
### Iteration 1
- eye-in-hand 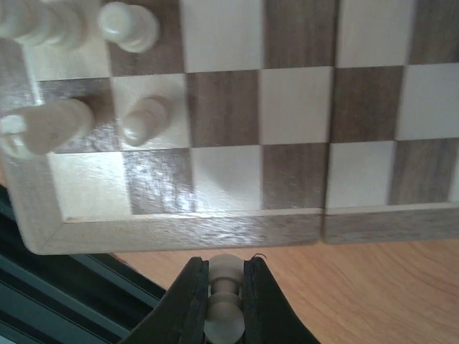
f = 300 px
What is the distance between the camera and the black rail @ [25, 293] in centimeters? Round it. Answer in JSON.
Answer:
{"value_cm": 19}

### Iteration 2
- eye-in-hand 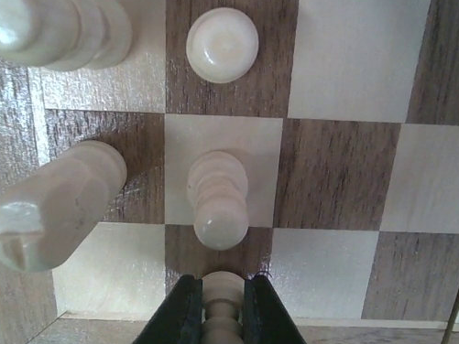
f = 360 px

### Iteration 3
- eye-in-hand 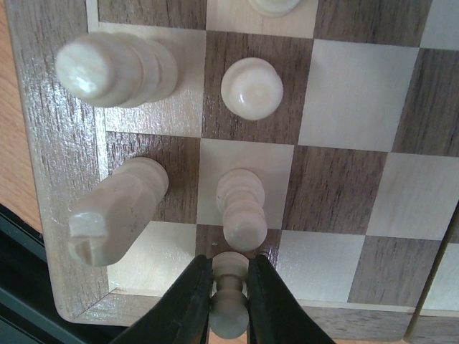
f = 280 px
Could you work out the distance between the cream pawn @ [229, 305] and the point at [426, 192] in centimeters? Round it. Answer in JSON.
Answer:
{"value_cm": 7}
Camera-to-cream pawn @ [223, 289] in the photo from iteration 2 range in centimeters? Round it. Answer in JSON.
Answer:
{"value_cm": 10}
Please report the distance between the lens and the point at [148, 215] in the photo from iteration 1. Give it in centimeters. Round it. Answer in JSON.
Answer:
{"value_cm": 14}
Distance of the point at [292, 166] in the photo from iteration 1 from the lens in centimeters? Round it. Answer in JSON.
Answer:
{"value_cm": 13}
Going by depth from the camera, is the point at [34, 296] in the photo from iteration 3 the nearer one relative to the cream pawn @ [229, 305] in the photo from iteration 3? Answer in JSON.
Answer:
{"value": false}
